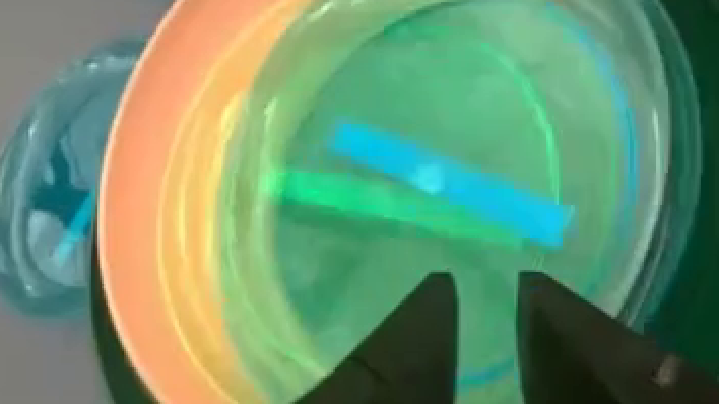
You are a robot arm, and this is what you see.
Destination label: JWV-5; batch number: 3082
How far away does pixel (330, 153) sit from the point where this was shot? Use millimeters. Roughly is fine.
Around 236 mm
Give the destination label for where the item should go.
The item should go to JWV-5.
What distance is the translucent lime-cyan plate at (437, 163) from the camera at? Use millimeters. Roughly is fine.
Around 214 mm
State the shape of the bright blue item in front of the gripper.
A long, narrow rectangle.
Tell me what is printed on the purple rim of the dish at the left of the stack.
That rim is orange-pink, not purple, and no printing can be seen on it.
Can you tell me which is farther away, pixel (92, 102) or pixel (216, 380)?
Pixel (92, 102)
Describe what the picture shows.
A dark two-fingered gripper is over a stack of round, colorful dishes holding a bright blue strip, with a translucent bluish container off to the left.
Can you tell how far pixel (102, 273) is from the camera? Use millimeters. Roughly is fine.
Around 242 mm
